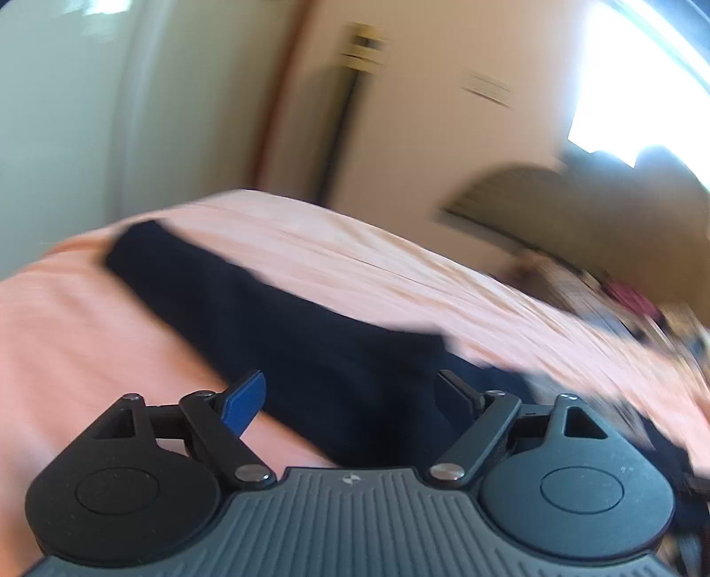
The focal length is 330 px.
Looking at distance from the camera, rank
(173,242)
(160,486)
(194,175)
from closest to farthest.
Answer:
(160,486)
(173,242)
(194,175)

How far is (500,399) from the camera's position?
0.095m

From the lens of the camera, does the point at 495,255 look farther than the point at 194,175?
Yes

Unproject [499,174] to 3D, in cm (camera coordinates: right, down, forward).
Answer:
(53.7, -43.8, 105.6)

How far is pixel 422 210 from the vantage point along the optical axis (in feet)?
3.867

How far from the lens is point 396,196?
1.173m

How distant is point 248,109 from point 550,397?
1.132 meters

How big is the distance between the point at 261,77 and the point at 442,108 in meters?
0.639

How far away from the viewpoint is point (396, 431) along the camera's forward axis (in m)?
0.179

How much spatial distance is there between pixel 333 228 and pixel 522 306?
30.1 cm

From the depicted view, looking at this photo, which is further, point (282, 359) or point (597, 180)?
point (597, 180)

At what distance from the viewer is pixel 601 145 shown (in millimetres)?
927

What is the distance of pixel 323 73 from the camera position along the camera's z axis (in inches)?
40.25

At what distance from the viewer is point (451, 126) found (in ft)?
3.382

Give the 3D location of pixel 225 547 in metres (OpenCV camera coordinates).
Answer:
(-0.020, 0.039, 0.038)

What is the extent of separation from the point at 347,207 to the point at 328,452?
1.128 meters

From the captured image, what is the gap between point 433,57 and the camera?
36.80 inches

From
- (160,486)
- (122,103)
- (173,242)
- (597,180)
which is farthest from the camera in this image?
(597,180)

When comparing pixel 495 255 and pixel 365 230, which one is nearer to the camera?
pixel 365 230

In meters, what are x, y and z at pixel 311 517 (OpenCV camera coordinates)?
(-0.007, 0.038, 0.048)

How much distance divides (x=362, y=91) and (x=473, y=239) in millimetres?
671

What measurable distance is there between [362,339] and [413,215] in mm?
1029

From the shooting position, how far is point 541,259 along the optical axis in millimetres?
1025
